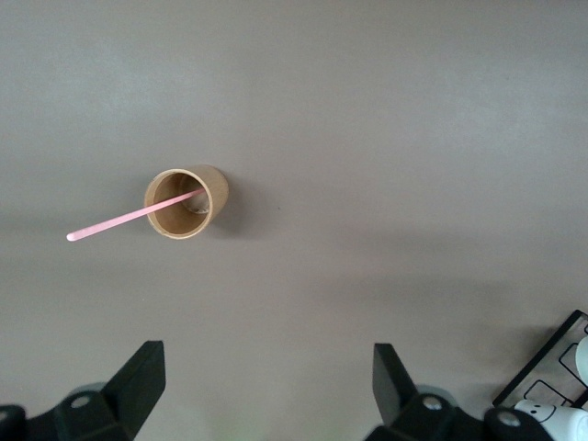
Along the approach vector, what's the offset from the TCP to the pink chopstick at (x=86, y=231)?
16.5 cm.
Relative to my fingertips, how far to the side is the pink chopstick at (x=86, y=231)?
Left by 17.9 cm.
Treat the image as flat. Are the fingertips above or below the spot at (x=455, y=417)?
Above.
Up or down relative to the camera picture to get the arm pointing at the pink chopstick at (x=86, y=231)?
Up.
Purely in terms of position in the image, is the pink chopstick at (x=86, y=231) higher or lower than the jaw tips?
Higher.
